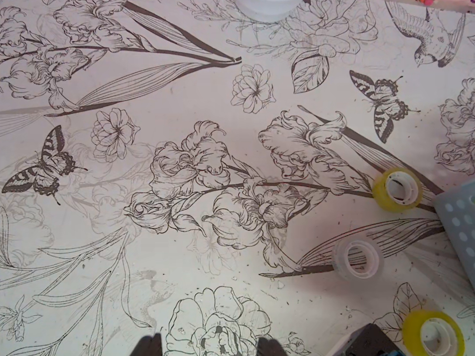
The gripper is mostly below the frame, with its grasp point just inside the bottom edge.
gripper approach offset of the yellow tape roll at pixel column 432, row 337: 139 mm
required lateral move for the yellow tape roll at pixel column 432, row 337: right
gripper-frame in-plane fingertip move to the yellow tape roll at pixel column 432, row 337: 225 mm right and 174 mm down
